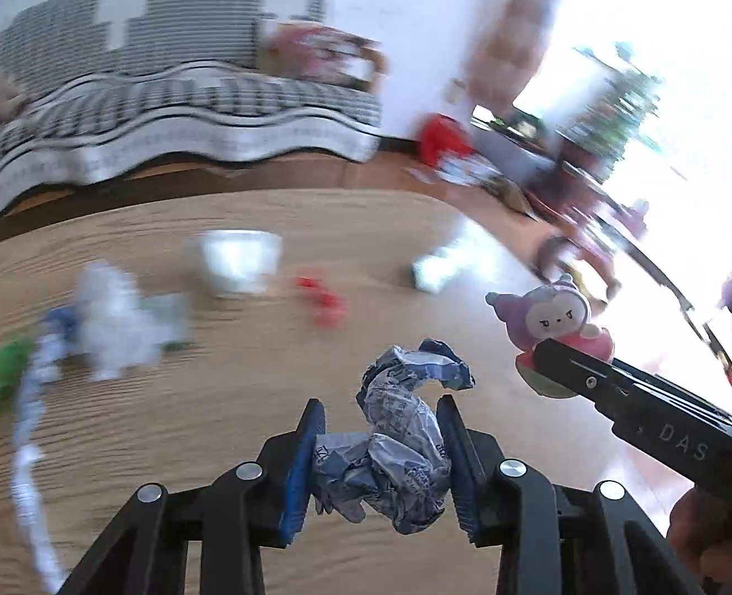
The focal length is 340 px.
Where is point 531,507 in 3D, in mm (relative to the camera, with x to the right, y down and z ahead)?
(36, 45, 58)

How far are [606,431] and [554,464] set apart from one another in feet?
0.378

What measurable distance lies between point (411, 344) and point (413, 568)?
20.5 cm

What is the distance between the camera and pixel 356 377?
282 millimetres

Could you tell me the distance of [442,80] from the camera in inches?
75.40

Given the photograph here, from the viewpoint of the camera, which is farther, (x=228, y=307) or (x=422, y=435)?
(x=228, y=307)

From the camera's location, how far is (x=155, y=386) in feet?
0.730

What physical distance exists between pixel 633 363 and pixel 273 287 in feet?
5.566

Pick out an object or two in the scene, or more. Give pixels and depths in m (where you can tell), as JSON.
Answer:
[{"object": "white paper cup", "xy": [237, 262], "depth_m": 0.263}, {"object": "white packet", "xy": [437, 273], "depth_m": 0.404}, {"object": "crumpled blue-and-white wrapper", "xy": [398, 450], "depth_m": 0.090}, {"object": "red scrap", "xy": [320, 300], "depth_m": 0.337}, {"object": "green toy car", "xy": [4, 372]}, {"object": "purple-and-red roly-poly toy", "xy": [553, 323], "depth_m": 0.165}]

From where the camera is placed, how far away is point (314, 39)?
959 millimetres

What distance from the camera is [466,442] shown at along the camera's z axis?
0.086 metres

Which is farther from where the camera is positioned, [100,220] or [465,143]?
[465,143]

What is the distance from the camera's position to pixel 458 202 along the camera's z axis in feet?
6.033

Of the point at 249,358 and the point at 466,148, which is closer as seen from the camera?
the point at 249,358

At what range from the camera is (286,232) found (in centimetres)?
40.5

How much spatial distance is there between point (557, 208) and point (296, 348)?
2.466 metres

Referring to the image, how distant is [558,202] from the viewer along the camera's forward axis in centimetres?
214.3

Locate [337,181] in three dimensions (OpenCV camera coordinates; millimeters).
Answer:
(-109, -438, 1235)
